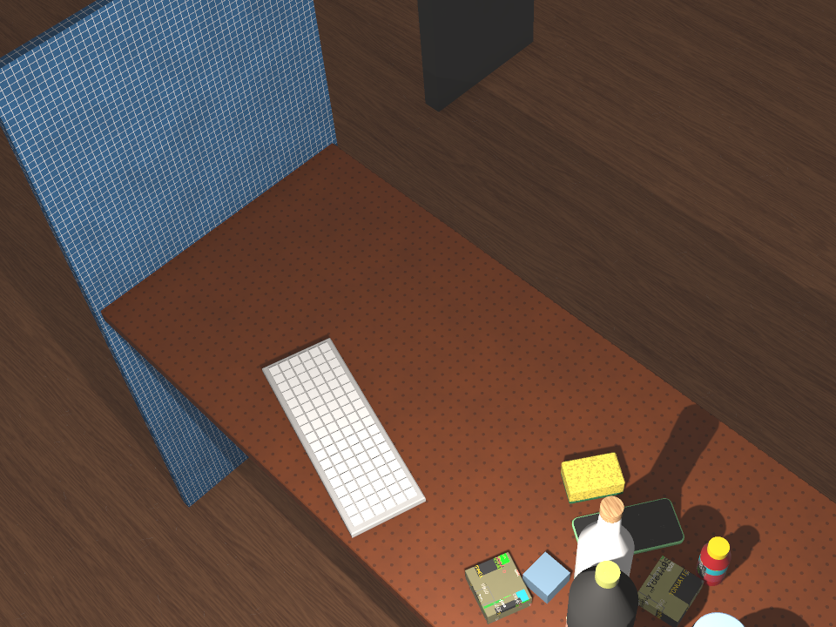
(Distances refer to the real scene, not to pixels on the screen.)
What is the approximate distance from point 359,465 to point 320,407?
130mm

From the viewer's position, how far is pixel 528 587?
1.739 meters

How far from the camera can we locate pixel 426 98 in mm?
3445

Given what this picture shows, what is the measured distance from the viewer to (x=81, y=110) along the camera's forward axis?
1.811 meters

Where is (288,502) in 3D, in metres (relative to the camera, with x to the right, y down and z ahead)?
(-0.302, 0.440, 2.704)

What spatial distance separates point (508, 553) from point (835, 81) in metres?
2.257

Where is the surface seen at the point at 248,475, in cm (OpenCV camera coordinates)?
(-40.2, 38.6, 275.2)

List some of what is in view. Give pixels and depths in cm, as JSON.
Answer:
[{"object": "box", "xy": [669, 591], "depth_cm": 169.2}]

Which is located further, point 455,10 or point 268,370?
point 455,10

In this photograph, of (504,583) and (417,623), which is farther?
(417,623)

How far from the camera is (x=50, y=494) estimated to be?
108.54 inches

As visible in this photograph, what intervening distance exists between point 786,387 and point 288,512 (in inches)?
48.44

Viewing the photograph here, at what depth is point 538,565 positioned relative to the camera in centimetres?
172.7

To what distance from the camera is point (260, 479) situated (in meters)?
2.745

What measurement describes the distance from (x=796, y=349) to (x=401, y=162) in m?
1.209

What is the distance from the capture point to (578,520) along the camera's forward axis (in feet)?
5.872

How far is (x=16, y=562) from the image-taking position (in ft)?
8.712

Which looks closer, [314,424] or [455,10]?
[314,424]
